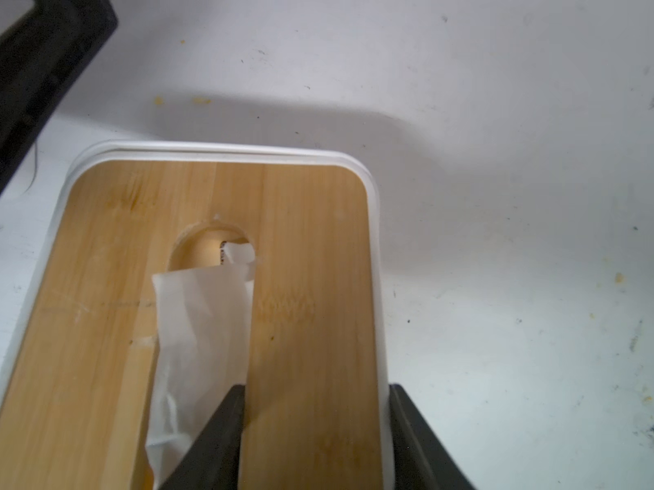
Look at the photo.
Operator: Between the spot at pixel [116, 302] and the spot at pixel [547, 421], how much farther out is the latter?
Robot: 0.101 m
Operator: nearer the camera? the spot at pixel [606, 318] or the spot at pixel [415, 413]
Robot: the spot at pixel [415, 413]
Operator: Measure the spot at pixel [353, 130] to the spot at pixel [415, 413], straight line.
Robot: 0.146 m
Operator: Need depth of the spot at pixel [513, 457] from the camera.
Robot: 0.192 m
